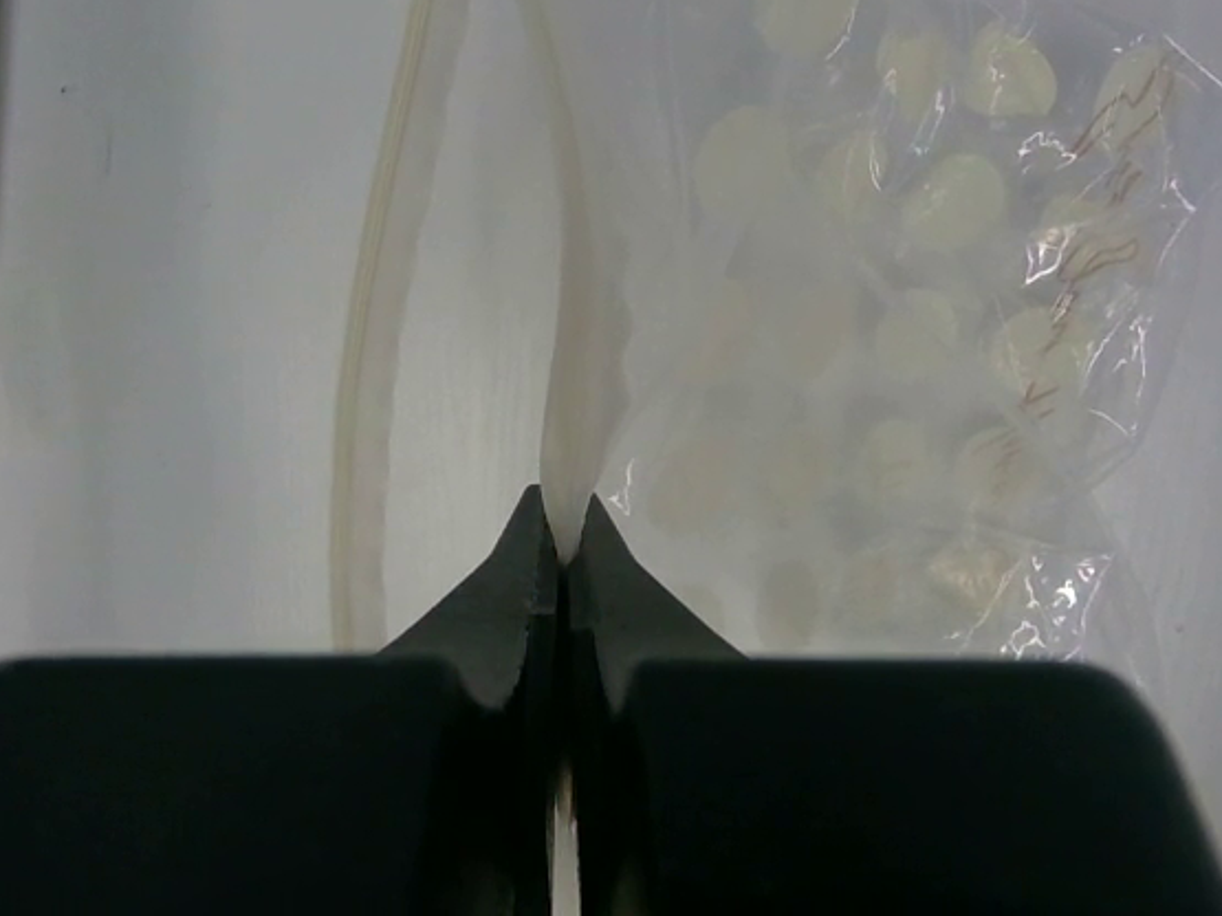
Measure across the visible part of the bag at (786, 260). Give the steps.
Real size ≈ 28.2 cm
Edges: (363, 244), (1188, 276)
Apparent size = √((1188 − 363)² + (276 − 244)²) = 826 px
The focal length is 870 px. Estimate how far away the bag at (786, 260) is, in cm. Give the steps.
Depth = focal length × real size / apparent size = 870 × 28.2 / 826 = 29.7 cm
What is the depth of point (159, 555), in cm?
36.9
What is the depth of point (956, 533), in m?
0.30
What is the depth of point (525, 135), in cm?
30.7
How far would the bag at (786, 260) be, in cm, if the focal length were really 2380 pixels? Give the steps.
Depth = focal length × real size / apparent size = 2380 × 28.2 / 826 = 81.3 cm
